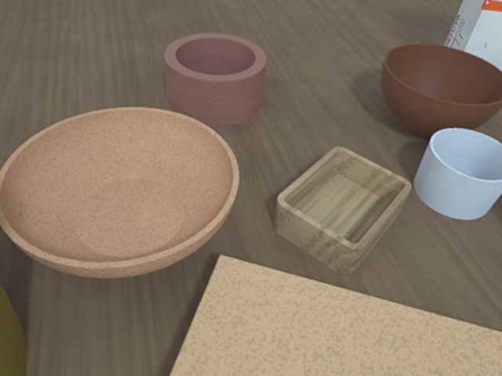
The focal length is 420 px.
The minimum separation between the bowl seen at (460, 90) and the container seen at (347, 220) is 7.3 cm.
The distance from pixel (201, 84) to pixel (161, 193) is 10.9 cm.
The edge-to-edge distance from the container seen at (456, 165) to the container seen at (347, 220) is 2.4 cm.
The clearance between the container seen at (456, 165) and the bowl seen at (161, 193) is 15.3 cm.
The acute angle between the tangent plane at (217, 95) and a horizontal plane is 90 deg.
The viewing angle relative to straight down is 46 deg.
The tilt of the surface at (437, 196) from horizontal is 87 deg.
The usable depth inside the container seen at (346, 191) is 2.4 cm.
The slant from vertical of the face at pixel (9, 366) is 2 deg.
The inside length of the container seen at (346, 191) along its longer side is 7.9 cm.
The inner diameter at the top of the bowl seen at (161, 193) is 14.4 cm.
